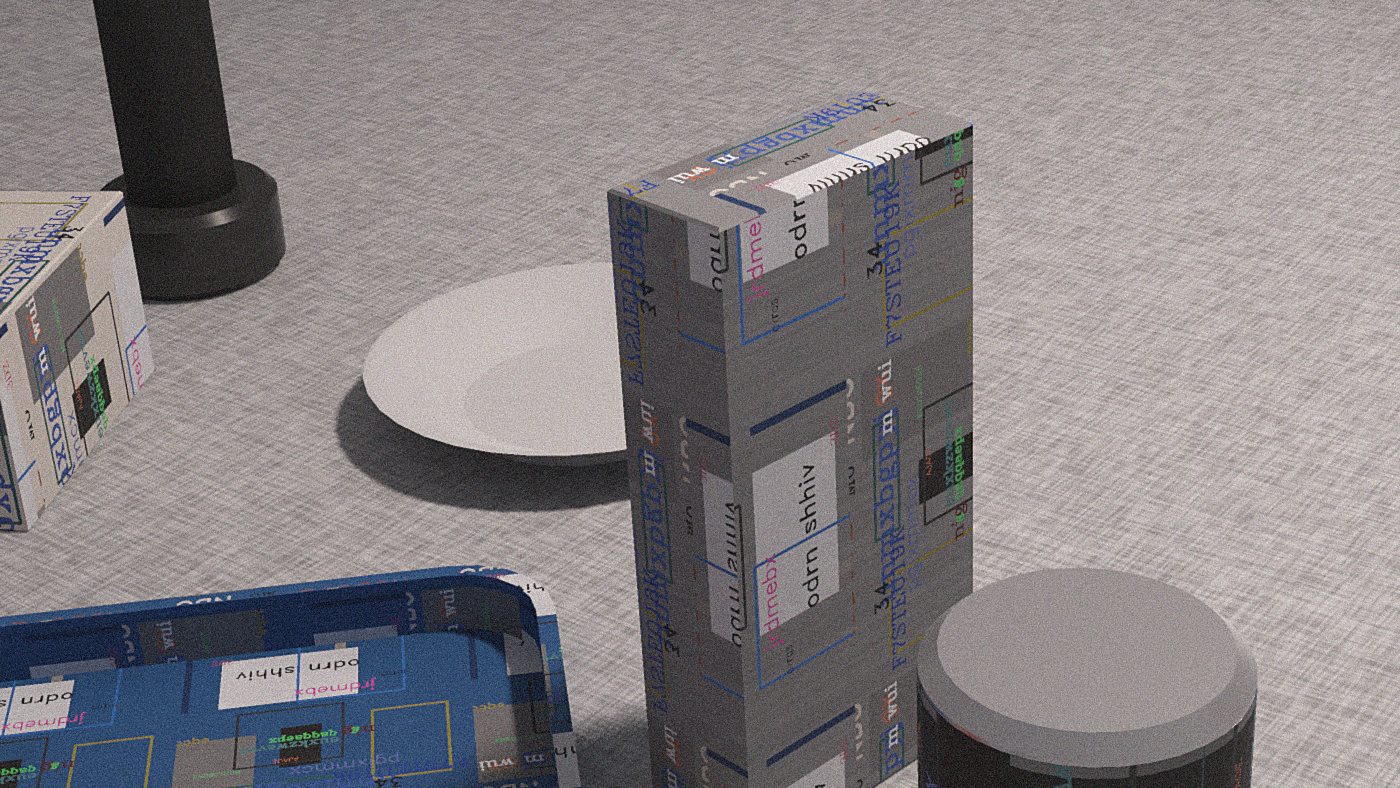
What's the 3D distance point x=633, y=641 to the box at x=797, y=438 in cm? 15.6
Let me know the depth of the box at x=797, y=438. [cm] 55.0
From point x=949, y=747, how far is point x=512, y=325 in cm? 44.4
